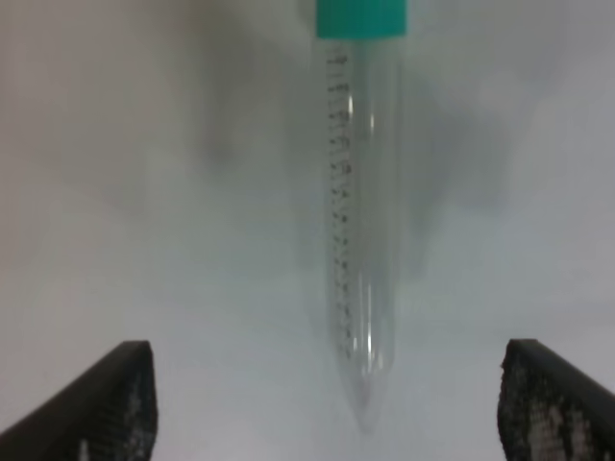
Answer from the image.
(1) how far left-right is the teal cap at (x=342, y=19) relative to the hand
Use metres. Count right as positive.
Solution: +0.007
(2) How far ahead along the tool axis is the teal cap at (x=342, y=19) from the TCP (metres)?
Solution: 0.057
